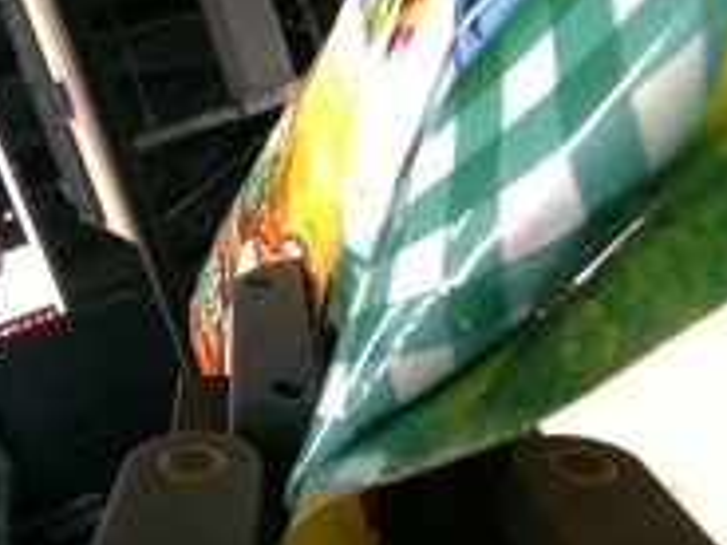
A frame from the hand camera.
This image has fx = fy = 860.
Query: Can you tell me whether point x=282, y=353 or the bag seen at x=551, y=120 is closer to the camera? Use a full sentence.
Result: Of point x=282, y=353 and the bag seen at x=551, y=120, the shallower in depth is the bag seen at x=551, y=120.
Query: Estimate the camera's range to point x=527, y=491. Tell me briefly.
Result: In camera coordinates, point x=527, y=491 has a depth of 76 mm.
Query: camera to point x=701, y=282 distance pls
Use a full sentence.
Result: From the viewpoint of this photo, point x=701, y=282 is 63 mm away.
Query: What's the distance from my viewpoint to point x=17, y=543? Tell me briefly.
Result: The range from the camera to point x=17, y=543 is 1567 mm.
